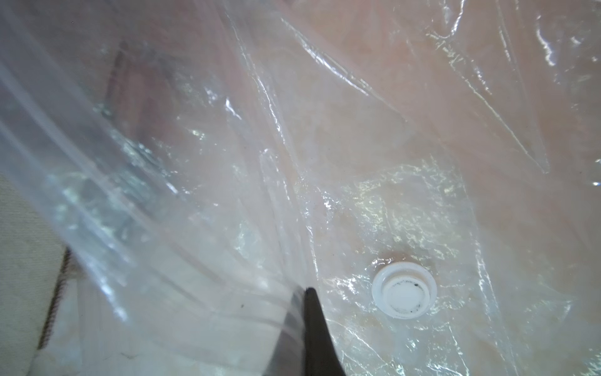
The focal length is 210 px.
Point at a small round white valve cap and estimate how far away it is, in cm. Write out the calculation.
Pixel: (403, 285)
Edges: (372, 290), (436, 290)
Apparent size = 436 - 372 = 64 px
Real size ≈ 5.7 cm
Distance from the camera = focal length · real size / apparent size = 210 · 5.7 / 64 = 18.7 cm
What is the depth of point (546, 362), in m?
0.176
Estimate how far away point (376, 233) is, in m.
0.201
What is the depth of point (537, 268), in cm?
17.8
